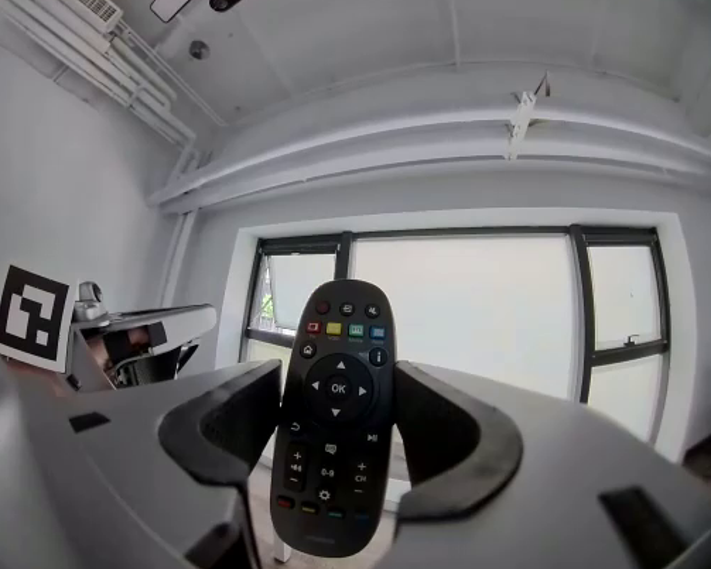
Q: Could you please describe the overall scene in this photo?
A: A gripper holds a dark, elongated object with many buttons up in the middle of a pale room. Behind it is a wide, dark-framed window with bright white panes, and pipes run along the walls near the ceiling. On the left, there is a black-and-white square marker beside a cluttered surface.
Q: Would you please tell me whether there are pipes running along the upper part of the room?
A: Yes, there are pipes along the upper part of the room.
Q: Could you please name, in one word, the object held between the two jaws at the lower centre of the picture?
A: Remote
Q: How far away from the viewer does point x=180, y=171 sit? Measure in meters. Answer in JSON.
A: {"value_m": 1.52}
Q: What's the camera depth reading for point x=191, y=106? Measure in meters. Answer in JSON.
A: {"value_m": 1.53}
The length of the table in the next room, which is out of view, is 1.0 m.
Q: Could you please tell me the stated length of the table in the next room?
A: It is 1.0 m.
